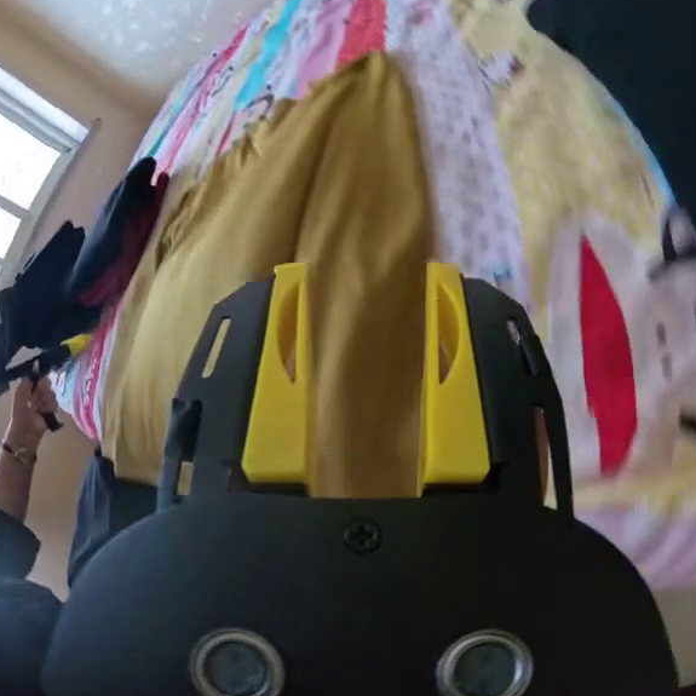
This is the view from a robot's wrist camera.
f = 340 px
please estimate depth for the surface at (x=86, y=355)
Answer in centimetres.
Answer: I'd estimate 75.6 cm.
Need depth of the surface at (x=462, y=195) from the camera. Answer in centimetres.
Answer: Depth: 26.3 cm.
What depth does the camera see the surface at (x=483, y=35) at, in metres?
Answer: That's 0.279 m.
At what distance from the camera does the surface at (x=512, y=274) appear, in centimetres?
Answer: The camera is 22.1 cm from the surface at (x=512, y=274).
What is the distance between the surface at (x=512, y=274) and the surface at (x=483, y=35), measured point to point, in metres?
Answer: They're about 0.337 m apart.
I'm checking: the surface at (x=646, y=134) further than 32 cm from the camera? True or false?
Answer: False.
